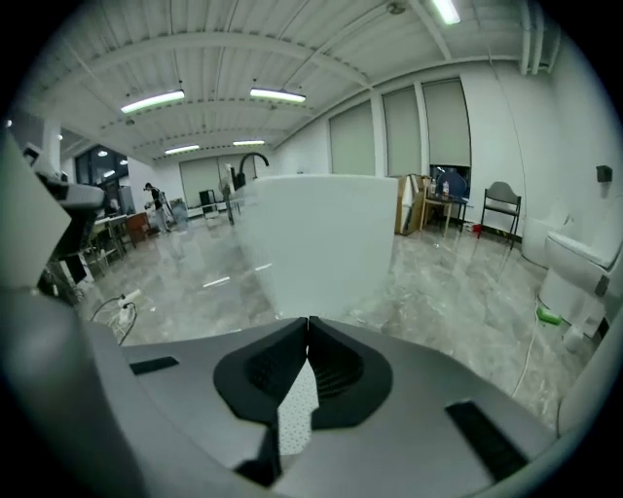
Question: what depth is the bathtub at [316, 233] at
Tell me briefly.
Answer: The distance from the camera to the bathtub at [316, 233] is 46.8 cm.

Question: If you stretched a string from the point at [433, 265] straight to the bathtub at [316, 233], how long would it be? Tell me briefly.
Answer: The 3D distance between the point at [433, 265] and the bathtub at [316, 233] comes to 102.3 cm.

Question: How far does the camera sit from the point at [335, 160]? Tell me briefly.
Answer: The point at [335, 160] is at a depth of 386.5 cm.

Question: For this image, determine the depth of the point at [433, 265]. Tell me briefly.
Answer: The estimated depth of the point at [433, 265] from the camera is 91.5 cm.

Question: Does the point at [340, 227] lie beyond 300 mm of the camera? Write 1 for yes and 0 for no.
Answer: 1

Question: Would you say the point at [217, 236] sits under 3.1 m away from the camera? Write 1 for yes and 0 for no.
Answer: 1

